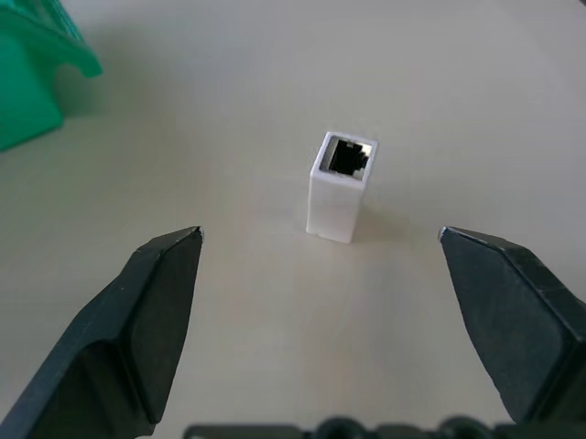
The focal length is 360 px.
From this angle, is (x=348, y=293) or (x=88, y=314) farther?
(x=348, y=293)

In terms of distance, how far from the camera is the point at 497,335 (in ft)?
0.250

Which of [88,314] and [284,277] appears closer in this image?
[88,314]

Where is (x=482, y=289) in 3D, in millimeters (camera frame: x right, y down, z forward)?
(44, 16, 83)

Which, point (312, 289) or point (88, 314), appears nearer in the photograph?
point (88, 314)

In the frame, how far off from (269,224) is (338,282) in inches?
1.30

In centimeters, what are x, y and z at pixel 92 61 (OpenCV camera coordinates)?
(-8.2, -6.6, 14.6)

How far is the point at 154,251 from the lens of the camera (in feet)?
0.249

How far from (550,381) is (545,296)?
15mm

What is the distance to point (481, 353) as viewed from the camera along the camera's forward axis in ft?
0.270

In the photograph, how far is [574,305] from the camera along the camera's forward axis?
0.062 m

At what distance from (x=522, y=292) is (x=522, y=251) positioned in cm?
1.1

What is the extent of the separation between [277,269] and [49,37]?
0.393 feet

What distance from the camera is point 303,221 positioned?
0.134 meters

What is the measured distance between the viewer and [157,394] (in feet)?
0.225

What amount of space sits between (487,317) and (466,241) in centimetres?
1.9

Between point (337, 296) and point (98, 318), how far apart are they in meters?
0.073

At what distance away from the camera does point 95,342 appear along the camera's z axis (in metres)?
0.057

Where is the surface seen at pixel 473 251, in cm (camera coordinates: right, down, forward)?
(4.3, 0.7, 8.6)

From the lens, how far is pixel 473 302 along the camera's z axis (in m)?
0.086

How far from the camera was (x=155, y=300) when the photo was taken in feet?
0.226
